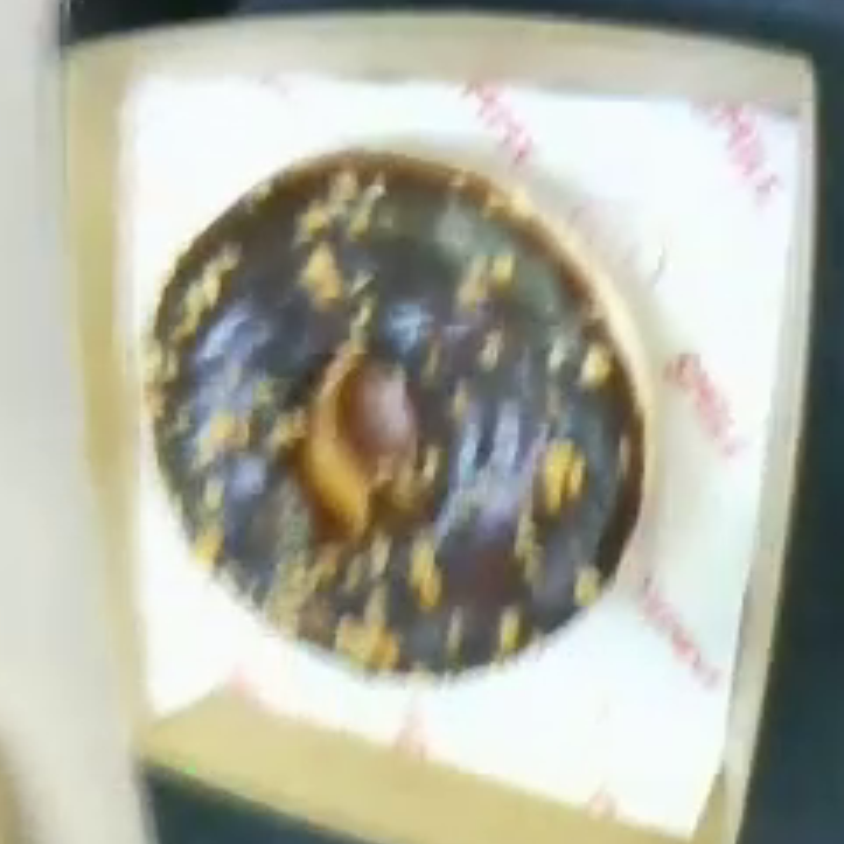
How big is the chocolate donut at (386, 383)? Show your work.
Actual size ≈ 8.8 cm
Edges: (258, 191), (528, 641)
Size in the image = √((528 − 258)² + (641 − 191)²) = 525 px
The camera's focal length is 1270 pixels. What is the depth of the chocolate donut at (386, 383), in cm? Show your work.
Depth = focal length × actual size ÷ size in the image = 1270 × 8.8 ÷ 525 = 21.3 cm
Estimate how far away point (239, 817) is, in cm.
29.4
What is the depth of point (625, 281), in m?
0.20
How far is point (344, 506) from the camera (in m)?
0.21
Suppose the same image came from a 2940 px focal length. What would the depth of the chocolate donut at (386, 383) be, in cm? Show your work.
Depth = focal length × actual size ÷ size in the image = 2940 × 8.8 ÷ 525 = 49.3 cm
